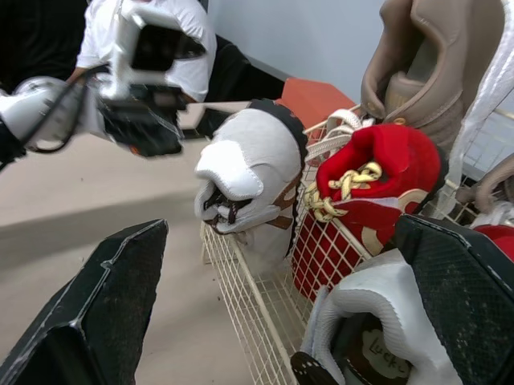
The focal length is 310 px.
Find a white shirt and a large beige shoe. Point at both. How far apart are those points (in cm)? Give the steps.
White shirt: pixel (104, 12), depth ≈ 89.7 cm
Large beige shoe: pixel (438, 44), depth ≈ 21.3 cm
Difference across the image ≈ 70.7 cm
Depth difference = 89.7 − 21.3 = 68.4 cm
Distance = √(difference across the image² + depth difference²) = √(70.7² + 68.4²) = 98.4 cm
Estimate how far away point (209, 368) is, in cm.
25.7
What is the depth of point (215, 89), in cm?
91.5
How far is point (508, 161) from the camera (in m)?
0.17
